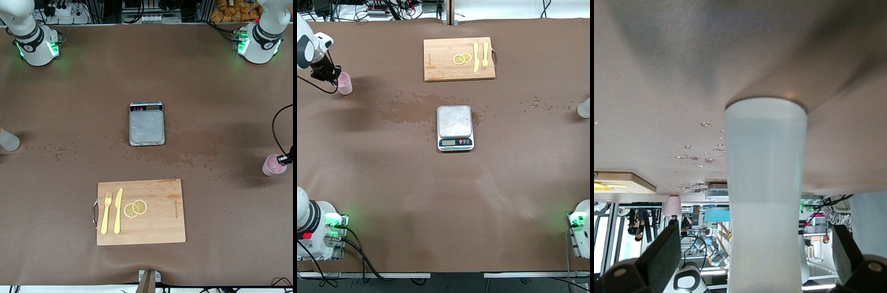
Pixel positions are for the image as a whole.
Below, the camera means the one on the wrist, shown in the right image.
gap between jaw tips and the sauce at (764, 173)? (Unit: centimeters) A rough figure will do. 4
